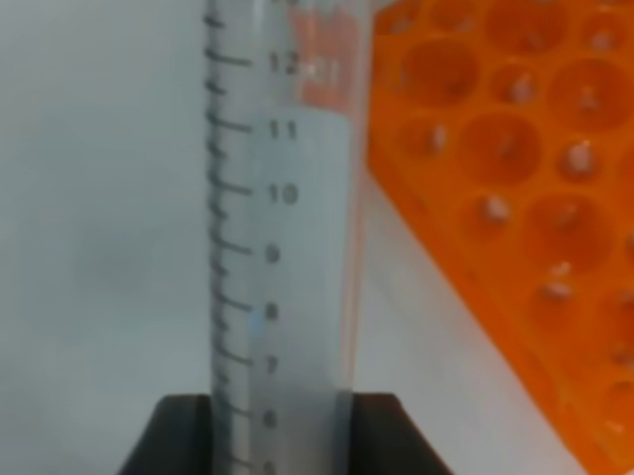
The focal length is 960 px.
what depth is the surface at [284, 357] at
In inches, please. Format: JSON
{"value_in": 4.0}

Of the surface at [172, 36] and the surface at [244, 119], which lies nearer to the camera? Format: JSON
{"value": "surface at [244, 119]"}

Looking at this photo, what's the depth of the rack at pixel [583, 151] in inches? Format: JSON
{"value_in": 12.9}

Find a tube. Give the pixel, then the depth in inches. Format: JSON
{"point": [276, 185], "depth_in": 3.8}

